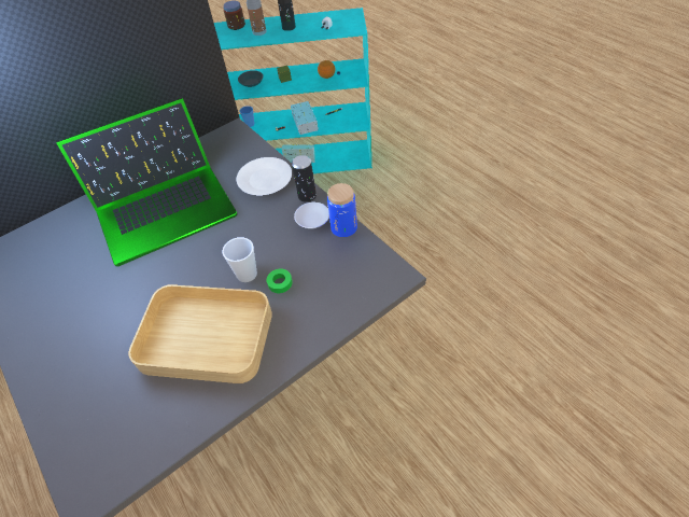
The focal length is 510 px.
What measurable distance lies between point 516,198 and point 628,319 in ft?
2.510

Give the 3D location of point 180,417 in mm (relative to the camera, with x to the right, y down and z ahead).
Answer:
(-348, 337, 1084)

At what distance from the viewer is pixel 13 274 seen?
1.367 meters

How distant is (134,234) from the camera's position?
1.412 meters

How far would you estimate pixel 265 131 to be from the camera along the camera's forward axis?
2573 millimetres

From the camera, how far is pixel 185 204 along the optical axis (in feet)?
4.830

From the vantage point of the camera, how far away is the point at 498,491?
169.1 cm

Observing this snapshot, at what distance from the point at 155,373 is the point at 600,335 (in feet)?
5.515

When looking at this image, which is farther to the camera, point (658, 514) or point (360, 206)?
point (360, 206)

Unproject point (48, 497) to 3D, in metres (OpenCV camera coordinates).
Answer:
(-1.028, 0.830, 1.780)

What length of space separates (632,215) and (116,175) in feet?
7.229

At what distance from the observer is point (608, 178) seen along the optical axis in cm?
255.5

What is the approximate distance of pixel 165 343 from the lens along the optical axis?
3.929 feet

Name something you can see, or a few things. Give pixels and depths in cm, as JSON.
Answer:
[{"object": "cup", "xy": [239, 251], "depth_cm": 128.5}, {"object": "bin", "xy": [202, 334], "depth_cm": 120.5}, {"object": "bowl", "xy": [311, 215], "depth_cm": 141.9}]

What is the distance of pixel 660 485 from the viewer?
167.0 cm

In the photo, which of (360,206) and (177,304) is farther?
(360,206)

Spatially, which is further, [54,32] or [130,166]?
[130,166]

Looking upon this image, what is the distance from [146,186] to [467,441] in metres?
1.359
